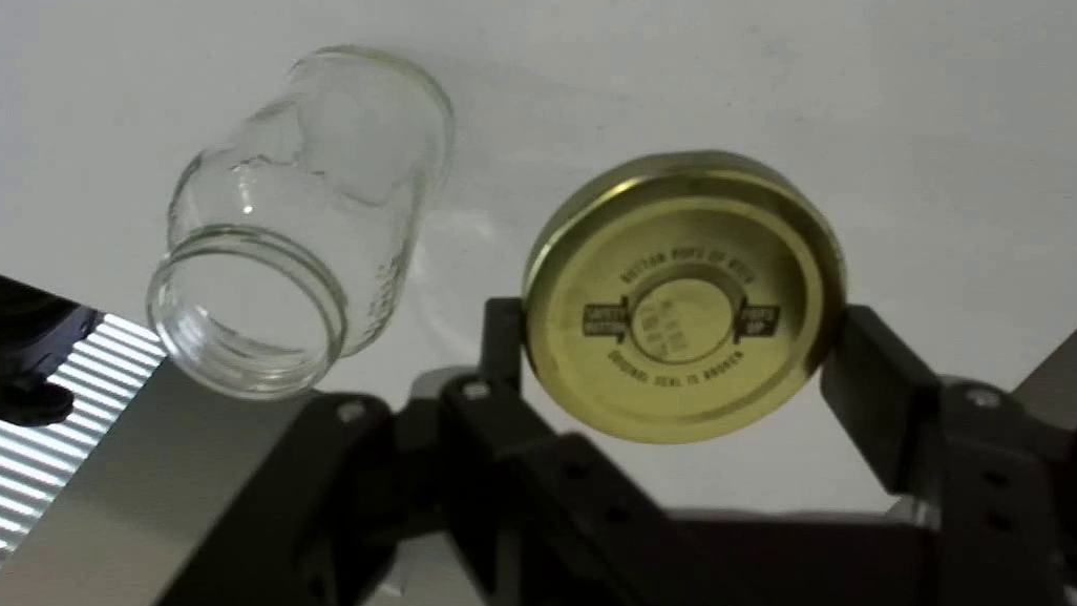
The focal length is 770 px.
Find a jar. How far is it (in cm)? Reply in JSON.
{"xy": [308, 190], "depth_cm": 24.7}
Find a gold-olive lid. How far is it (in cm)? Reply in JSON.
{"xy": [682, 400], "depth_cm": 16.5}
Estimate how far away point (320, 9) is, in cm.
35.8
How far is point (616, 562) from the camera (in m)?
0.078
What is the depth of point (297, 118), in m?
0.280
